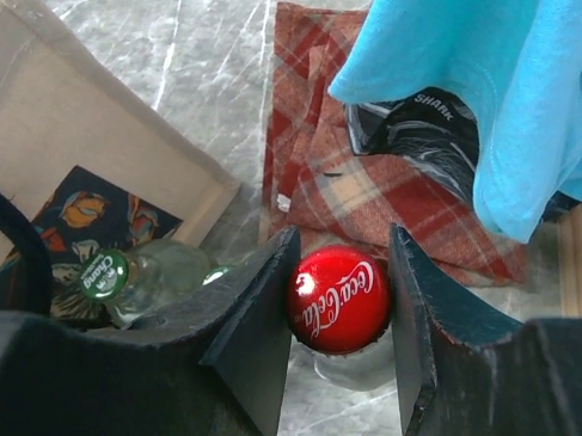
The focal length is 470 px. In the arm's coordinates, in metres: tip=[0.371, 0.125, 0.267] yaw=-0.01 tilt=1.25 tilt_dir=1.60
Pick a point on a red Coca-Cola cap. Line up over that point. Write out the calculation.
Red Coca-Cola cap: pixel (338, 298)
Where the gripper would land: (387, 312)
Gap right in the image ≈ 0.003 m
Gap up in the image ≈ -0.022 m (measured in the arm's xy plane; from this camera angle, the point appears above the landing spot)
Image right, in the arm's axes = (cos(yaw), sin(yaw)) = (cos(-0.01), sin(-0.01)) = (1.000, -0.010)
Image up, in the arm's axes = (-sin(yaw), cos(yaw)) = (0.010, 1.000)
Move = gap right × image right + gap up × image up = 0.003 × (1.000, -0.010) + (-0.022) × (0.010, 1.000) = (0.003, -0.022) m
New position = tip + move = (0.371, 0.125) + (0.003, -0.022) = (0.374, 0.103) m
Length of the move = √(0.003² + (-0.022)²) = 0.022 m
Lined up before moving (within 0.02 m)? 0.022 ≥ 0.02, so no
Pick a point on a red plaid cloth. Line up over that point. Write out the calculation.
Red plaid cloth: pixel (343, 196)
Where the gripper would land: (387, 312)
Gap right in the image ≈ -0.033 m
Gap up in the image ≈ 0.088 m
Image right, in the arm's axes = (cos(yaw), sin(yaw)) = (cos(-0.01), sin(-0.01)) = (1.000, -0.010)
Image up, in the arm's axes = (-sin(yaw), cos(yaw)) = (0.010, 1.000)
Move = gap right × image right + gap up × image up = -0.033 × (1.000, -0.010) + 0.088 × (0.010, 1.000) = (-0.032, 0.088) m
New position = tip + move = (0.371, 0.125) + (-0.032, 0.088) = (0.339, 0.213) m
Length of the move = √((-0.032)² + 0.088²) = 0.094 m
Lined up before moving (within 0.02 m)? 0.094 ≥ 0.02, so no
